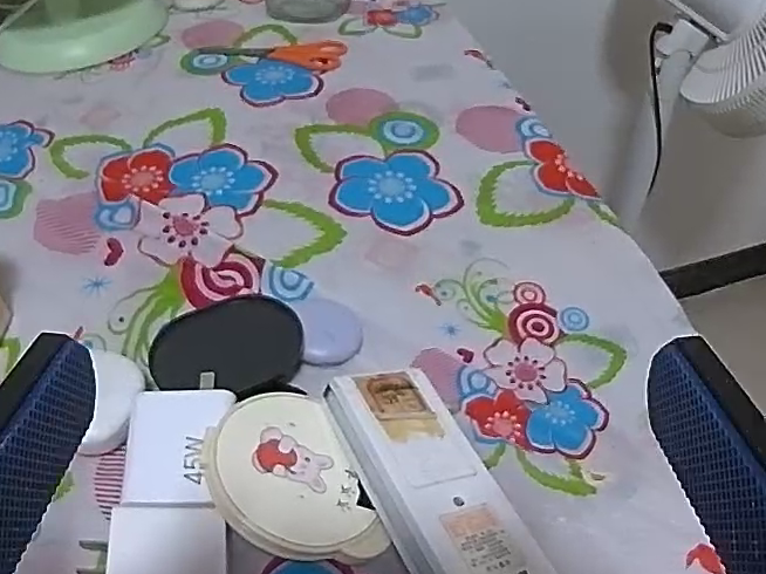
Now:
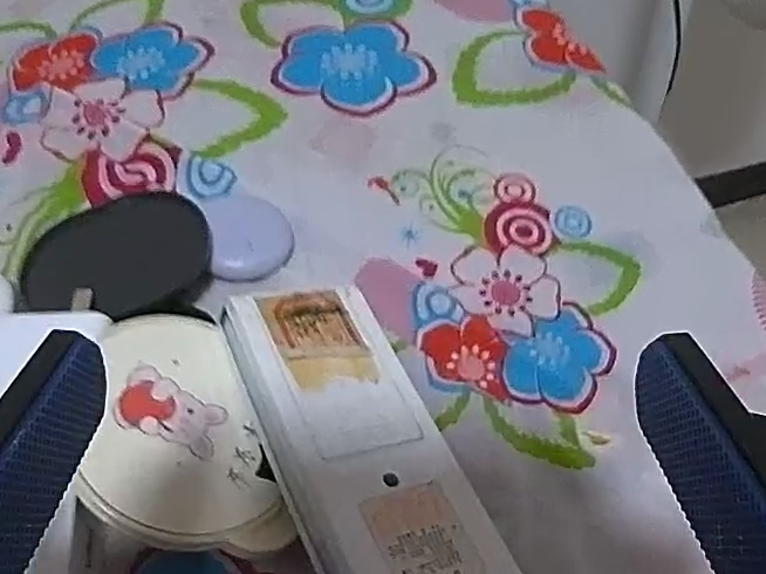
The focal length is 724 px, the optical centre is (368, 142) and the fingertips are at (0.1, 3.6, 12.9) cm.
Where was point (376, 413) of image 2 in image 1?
[444, 457]
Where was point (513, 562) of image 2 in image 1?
[544, 556]
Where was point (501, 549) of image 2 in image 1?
[535, 547]
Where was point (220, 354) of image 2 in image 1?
[323, 418]
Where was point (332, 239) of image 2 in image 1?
[391, 334]
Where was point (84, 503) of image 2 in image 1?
[232, 526]
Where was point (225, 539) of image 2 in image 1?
[337, 549]
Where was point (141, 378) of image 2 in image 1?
[269, 437]
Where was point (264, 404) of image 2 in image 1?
[364, 452]
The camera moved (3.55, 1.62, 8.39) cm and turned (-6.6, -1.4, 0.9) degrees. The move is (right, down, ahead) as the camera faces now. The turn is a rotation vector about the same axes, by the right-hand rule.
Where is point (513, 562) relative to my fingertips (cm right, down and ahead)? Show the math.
In image 1: (544, 556)
Lens distortion: too large to triangulate
Depth ≈ 16.0 cm
Right of the camera ≈ 3.7 cm
Down from the camera ≈ 10.7 cm
Offset = (right, down, depth) − fingertips = (3.7, 10.7, 16.0) − (0.1, 3.6, 12.9) = (3.6, 7.1, 3.1) cm
Would the fingertips close on that exact spot? no
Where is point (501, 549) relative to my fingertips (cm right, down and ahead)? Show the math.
In image 1: (535, 547)
Lens distortion: too large to triangulate
Depth ≈ 16.2 cm
Right of the camera ≈ 3.4 cm
Down from the camera ≈ 10.4 cm
Offset = (right, down, depth) − fingertips = (3.4, 10.4, 16.2) − (0.1, 3.6, 12.9) = (3.3, 6.8, 3.3) cm
Would the fingertips close on that exact spot? no
